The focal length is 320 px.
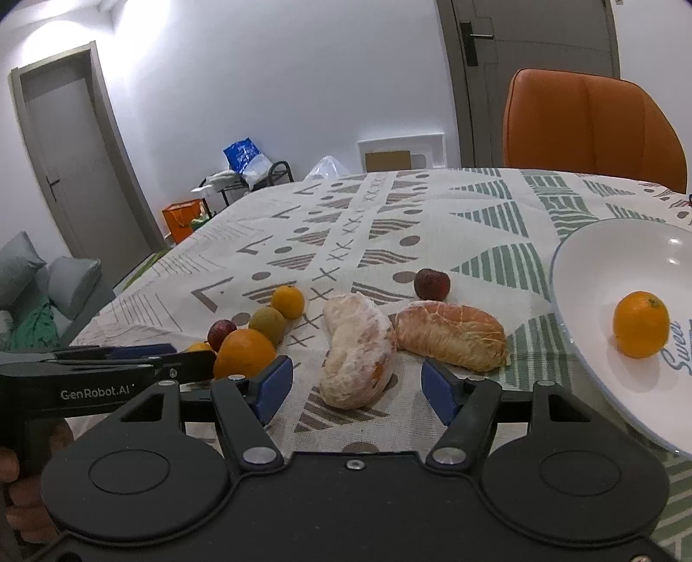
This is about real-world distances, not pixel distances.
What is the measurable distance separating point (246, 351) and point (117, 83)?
287.8 centimetres

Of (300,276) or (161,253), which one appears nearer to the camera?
(300,276)

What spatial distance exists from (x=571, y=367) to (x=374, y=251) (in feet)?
0.608

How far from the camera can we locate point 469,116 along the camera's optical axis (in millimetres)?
1361

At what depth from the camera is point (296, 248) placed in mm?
317

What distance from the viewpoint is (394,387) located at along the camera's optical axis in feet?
0.562

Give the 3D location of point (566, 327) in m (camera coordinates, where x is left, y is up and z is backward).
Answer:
(-0.099, -0.020, -0.128)

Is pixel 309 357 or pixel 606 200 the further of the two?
pixel 606 200

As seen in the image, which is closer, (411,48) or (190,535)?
(190,535)

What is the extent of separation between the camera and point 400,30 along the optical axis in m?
1.195

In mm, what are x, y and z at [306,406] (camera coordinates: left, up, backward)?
(27, -68, -172)

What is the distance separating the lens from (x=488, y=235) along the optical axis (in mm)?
262

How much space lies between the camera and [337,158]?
1.732 meters

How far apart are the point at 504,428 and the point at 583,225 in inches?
9.16

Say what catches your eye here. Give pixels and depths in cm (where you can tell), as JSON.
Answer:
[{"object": "mandarin", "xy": [639, 324]}, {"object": "white plate", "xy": [606, 276], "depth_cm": 17.5}]

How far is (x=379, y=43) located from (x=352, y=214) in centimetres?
144.6

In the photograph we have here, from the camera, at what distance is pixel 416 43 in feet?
3.987

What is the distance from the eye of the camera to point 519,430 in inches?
4.69
